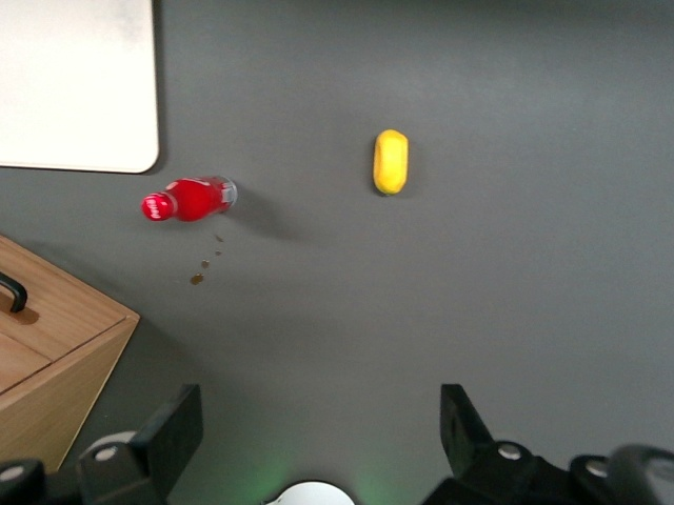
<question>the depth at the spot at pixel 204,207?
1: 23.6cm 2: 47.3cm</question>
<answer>2</answer>
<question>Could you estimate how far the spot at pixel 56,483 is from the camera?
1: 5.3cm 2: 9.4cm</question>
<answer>2</answer>
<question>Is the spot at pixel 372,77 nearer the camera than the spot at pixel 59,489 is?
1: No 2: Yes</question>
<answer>1</answer>
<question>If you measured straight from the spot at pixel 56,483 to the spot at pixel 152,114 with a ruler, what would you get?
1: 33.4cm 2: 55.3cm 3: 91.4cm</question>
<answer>2</answer>
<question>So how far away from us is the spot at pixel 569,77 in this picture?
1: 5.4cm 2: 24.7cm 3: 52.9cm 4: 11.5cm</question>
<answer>3</answer>
